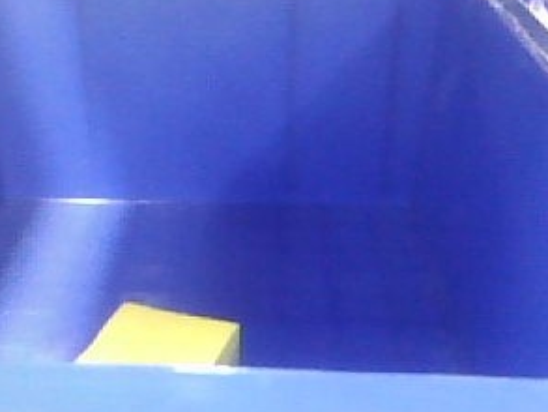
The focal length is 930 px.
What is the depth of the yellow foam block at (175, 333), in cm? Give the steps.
Actual span ~ 6.4 cm
Opposite edges: (98, 332), (242, 335)
Span in the image = sqrt((242 - 98)**2 + (335 - 332)**2) = 144 px
Depth = focal length * actual span / span in the image = 930 * 6.4 / 144 = 41.3 cm
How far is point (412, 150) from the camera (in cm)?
62.8
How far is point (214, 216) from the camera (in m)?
0.636
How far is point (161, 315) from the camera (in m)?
0.407
